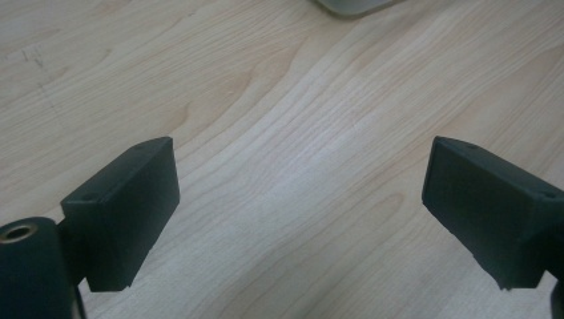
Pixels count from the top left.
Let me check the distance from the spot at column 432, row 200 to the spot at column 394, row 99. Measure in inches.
4.4 inches
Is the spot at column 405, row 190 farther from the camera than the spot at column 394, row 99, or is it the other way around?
the spot at column 394, row 99
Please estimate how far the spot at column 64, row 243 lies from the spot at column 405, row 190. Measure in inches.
5.6 inches
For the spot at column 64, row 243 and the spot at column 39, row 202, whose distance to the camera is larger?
the spot at column 39, row 202
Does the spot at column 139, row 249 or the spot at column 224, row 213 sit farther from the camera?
the spot at column 224, row 213
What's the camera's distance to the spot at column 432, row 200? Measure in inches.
3.7 inches
